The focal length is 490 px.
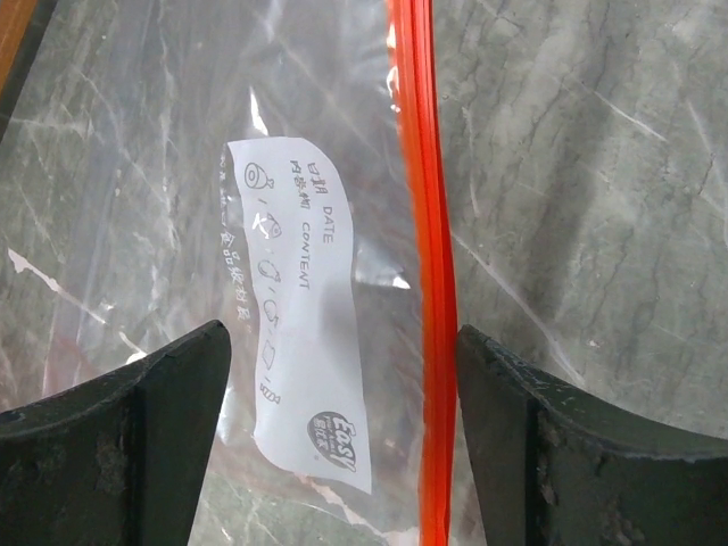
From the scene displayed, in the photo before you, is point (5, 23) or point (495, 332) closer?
point (495, 332)

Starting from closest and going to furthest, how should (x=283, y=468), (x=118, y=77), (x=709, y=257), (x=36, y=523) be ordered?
(x=36, y=523) → (x=709, y=257) → (x=283, y=468) → (x=118, y=77)

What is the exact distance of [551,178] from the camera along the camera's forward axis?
0.191 meters

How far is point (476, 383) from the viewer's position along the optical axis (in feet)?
0.410

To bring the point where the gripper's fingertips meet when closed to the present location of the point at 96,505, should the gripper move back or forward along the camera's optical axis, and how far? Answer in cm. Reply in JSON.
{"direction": "back", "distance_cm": 7.4}

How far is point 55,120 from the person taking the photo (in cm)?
30.3

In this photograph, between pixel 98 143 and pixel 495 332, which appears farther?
pixel 98 143

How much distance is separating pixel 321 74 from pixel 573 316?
0.513 feet

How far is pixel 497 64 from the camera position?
7.96 inches

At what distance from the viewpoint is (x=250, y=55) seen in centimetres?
25.0

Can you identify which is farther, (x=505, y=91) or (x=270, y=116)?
(x=270, y=116)

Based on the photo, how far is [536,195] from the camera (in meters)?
0.193

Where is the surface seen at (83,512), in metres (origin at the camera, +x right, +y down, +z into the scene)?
(-0.042, 0.036, 0.072)

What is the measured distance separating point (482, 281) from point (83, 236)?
23.2 cm

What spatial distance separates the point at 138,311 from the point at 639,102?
25.5cm

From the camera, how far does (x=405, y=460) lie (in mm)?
204

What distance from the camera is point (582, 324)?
18.3cm

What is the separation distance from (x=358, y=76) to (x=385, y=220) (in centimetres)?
6.9

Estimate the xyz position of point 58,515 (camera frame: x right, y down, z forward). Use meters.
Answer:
(-0.042, 0.034, 0.066)

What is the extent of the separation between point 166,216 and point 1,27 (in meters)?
0.166

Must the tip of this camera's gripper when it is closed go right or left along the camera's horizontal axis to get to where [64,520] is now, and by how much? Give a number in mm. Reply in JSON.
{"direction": "left", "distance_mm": 35}

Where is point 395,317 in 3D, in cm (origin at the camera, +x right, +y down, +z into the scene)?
(1.3, 1.9, 21.1)

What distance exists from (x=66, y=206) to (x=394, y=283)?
8.44 inches

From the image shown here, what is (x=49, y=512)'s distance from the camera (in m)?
0.065

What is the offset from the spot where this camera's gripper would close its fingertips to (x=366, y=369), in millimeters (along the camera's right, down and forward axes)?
(9, 23, 65)

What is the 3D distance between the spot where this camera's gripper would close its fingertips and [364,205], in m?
0.086

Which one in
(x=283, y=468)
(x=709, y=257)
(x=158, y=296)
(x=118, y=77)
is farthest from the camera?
(x=118, y=77)
